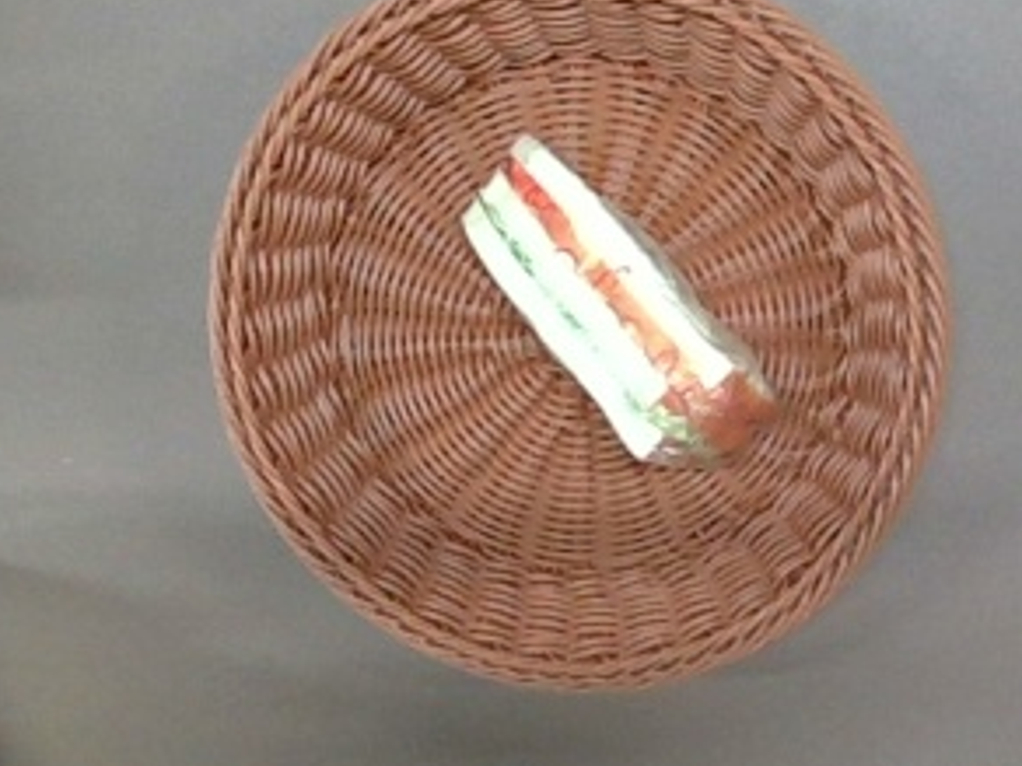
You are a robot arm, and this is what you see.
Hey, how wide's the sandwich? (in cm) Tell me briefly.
Around 5.2 cm, I'd say.
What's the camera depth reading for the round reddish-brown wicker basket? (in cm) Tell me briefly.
58.6 cm from the camera.
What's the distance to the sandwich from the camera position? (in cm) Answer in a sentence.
The camera is 49.0 cm from the sandwich.
